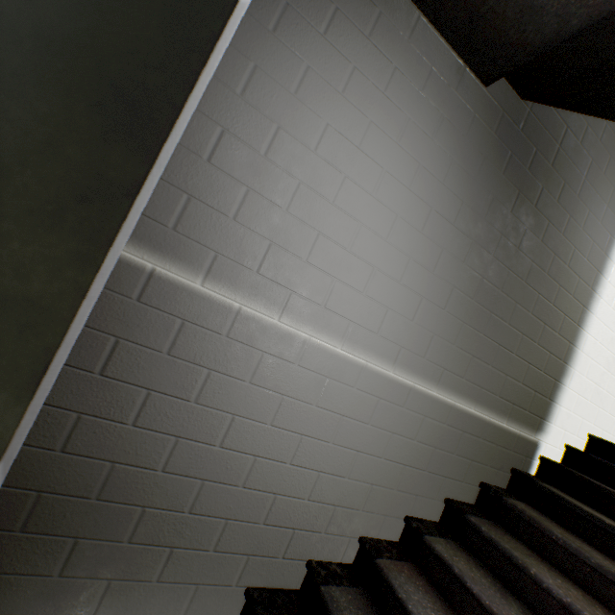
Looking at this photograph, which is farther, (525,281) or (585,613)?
(525,281)

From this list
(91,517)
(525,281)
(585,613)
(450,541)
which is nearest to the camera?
(91,517)

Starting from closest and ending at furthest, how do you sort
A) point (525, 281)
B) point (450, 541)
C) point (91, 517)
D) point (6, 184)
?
point (6, 184) < point (91, 517) < point (450, 541) < point (525, 281)

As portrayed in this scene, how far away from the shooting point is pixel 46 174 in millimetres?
475

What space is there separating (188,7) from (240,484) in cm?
174

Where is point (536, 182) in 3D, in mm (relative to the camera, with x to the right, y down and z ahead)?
(1627, -890, 2184)

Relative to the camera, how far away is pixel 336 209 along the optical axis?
1.60 meters

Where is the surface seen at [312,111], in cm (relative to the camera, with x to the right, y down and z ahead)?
(3, -95, 149)

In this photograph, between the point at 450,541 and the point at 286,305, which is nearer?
the point at 286,305

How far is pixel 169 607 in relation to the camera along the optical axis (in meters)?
1.47

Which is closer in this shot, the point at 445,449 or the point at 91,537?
the point at 91,537

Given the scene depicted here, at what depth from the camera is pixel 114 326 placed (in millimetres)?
1261

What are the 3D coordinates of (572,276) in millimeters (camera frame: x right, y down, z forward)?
(2124, -251, 2467)

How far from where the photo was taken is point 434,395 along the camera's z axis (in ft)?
6.59

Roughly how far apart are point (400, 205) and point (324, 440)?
4.57ft

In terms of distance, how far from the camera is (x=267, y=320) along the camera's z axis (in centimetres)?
151

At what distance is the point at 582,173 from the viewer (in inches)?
93.8

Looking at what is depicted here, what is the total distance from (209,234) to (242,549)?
1.59 metres

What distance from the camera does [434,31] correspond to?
172 centimetres

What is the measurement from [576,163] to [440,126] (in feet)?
4.49

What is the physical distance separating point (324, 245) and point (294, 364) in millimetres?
636

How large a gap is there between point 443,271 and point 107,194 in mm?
1853

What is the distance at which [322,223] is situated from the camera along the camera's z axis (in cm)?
157
